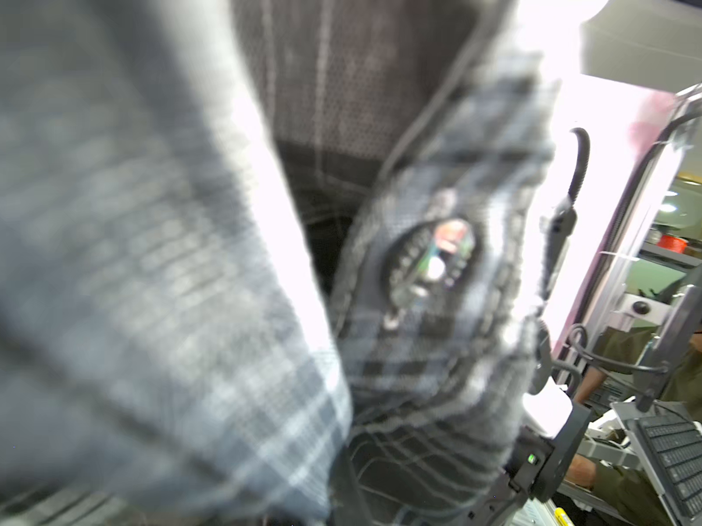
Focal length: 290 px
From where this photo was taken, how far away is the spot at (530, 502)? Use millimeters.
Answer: 375 mm
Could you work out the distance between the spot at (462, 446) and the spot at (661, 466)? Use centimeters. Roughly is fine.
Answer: 67 cm
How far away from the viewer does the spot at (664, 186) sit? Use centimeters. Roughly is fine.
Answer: 57 cm
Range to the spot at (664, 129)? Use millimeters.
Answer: 574 mm
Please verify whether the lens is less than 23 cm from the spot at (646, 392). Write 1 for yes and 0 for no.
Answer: 0
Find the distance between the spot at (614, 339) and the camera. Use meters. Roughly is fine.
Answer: 0.58 m
